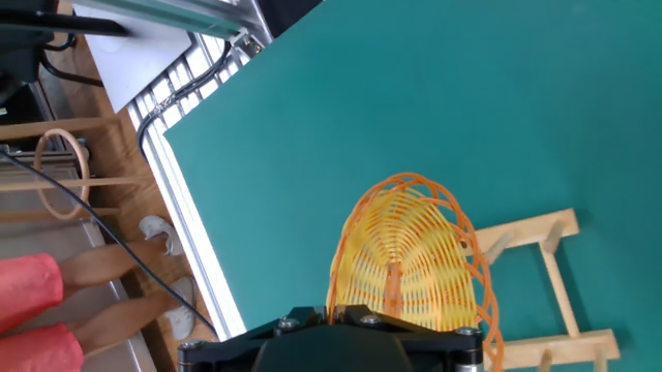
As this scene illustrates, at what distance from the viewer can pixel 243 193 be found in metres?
0.61

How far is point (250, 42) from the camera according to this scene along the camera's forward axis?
1.851 ft

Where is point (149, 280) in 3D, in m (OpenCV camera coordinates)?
(-0.814, 0.385, 2.057)

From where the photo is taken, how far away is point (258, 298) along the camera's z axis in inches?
24.29

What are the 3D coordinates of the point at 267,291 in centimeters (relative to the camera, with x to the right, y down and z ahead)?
(-8.8, 12.9, 60.7)

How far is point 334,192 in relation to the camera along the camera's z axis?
541 mm

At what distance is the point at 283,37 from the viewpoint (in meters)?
0.55

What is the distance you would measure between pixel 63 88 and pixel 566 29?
97.36 inches

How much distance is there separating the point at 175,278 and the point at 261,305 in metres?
1.52

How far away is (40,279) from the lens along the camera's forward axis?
1409 mm

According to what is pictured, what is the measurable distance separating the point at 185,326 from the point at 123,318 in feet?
1.16

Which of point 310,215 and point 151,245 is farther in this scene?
point 151,245

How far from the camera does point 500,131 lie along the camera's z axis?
443mm

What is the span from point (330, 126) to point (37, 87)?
2182 mm

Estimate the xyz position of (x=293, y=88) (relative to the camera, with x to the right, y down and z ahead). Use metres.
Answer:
(-0.049, -0.124, 0.553)

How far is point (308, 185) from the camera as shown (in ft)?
1.83

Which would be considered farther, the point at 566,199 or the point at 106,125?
the point at 106,125

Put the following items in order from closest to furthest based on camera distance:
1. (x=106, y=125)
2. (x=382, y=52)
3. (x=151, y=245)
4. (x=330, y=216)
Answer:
(x=382, y=52) < (x=330, y=216) < (x=151, y=245) < (x=106, y=125)

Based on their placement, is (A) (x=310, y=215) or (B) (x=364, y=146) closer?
(B) (x=364, y=146)

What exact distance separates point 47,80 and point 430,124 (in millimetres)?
2511

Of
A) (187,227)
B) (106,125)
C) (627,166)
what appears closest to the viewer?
(627,166)

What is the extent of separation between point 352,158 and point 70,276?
1396mm

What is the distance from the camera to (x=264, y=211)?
0.60 m
